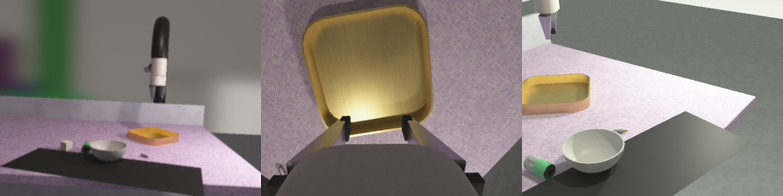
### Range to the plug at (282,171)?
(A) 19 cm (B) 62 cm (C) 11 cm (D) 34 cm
D

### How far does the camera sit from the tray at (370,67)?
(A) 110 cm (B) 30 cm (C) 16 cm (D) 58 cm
B

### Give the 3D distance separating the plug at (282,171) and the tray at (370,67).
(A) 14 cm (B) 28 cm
B

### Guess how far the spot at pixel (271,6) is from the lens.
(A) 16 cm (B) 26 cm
B

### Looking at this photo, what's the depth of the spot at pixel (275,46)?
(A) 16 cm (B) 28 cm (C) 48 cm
B

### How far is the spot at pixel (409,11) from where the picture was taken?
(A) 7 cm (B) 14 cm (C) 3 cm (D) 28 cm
D

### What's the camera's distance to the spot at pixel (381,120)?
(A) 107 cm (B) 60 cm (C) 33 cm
C

